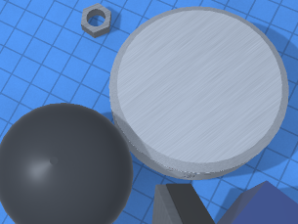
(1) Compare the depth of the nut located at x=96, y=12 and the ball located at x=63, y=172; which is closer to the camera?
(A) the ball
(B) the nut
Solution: (A)
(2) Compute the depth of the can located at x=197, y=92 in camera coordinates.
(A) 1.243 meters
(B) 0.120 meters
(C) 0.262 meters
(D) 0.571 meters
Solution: (C)
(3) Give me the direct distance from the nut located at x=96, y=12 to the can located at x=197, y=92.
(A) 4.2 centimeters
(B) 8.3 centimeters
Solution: (B)
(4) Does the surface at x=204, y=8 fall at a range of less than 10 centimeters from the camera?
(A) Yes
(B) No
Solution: (B)
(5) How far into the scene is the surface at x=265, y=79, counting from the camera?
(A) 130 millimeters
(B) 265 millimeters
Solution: (B)
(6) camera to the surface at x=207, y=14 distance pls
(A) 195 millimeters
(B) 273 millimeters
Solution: (B)
